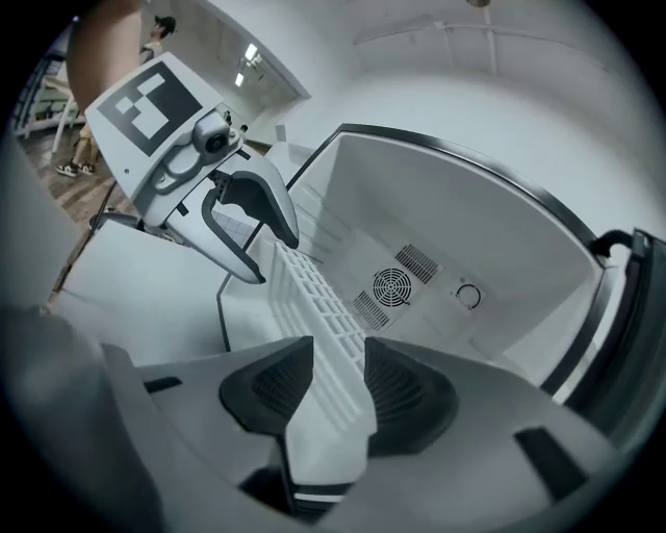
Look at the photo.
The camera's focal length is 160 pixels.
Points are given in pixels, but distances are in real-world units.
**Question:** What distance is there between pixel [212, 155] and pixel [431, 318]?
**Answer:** 38.1 cm

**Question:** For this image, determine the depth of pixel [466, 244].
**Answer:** 20.7 cm

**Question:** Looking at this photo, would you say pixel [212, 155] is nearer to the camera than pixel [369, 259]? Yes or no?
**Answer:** Yes

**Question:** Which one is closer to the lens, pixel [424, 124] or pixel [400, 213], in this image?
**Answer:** Pixel [400, 213]

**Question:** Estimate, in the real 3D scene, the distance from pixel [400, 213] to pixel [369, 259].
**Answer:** 12.6 cm

